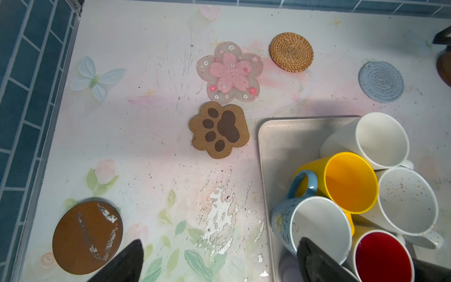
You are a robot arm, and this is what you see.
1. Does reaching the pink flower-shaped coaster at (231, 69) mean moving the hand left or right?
right
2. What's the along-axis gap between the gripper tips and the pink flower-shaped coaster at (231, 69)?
13.7 in
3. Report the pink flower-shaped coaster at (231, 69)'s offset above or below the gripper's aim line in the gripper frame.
up 3.3 in
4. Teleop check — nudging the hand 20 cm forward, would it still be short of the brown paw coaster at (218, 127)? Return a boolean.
true
